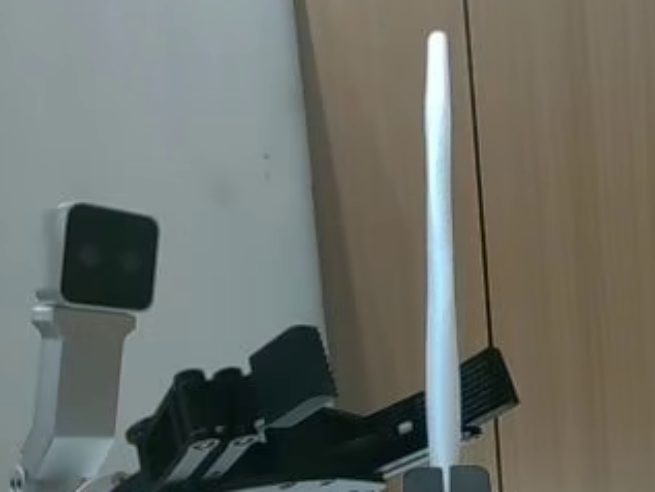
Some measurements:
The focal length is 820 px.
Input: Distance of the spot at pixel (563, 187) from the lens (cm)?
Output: 52.8 centimeters
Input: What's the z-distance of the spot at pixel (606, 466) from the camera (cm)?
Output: 51.1 centimeters
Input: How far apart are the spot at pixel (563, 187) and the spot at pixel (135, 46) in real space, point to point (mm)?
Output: 537 millimeters
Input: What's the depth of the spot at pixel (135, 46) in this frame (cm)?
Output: 89.2 centimeters
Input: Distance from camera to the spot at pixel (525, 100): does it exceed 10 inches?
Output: yes
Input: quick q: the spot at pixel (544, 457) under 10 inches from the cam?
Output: no
